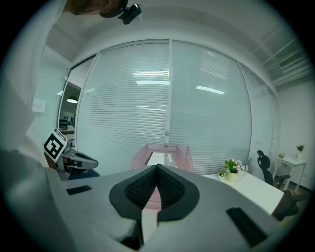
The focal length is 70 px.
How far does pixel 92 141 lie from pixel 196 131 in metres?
1.02

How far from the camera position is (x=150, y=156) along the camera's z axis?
40.6 centimetres

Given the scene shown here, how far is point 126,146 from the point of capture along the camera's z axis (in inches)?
23.85

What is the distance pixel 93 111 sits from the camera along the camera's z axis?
0.65m

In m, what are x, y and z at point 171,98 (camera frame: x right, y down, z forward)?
(0.115, -0.229, 0.596)

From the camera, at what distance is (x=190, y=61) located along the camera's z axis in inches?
23.89

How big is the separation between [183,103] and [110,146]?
759 mm

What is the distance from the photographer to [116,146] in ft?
2.01

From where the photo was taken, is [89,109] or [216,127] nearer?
[216,127]

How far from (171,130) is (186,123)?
0.14 m

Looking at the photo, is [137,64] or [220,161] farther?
[137,64]

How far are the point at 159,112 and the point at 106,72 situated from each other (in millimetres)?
822

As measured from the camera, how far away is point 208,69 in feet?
1.94

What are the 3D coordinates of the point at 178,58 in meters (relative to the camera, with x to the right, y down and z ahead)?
(0.224, -0.715, 0.615)

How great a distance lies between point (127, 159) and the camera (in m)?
0.60

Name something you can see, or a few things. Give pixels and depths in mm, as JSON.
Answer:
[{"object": "organizer", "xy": [183, 159], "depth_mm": 339}]

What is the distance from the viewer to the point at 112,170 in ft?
1.97
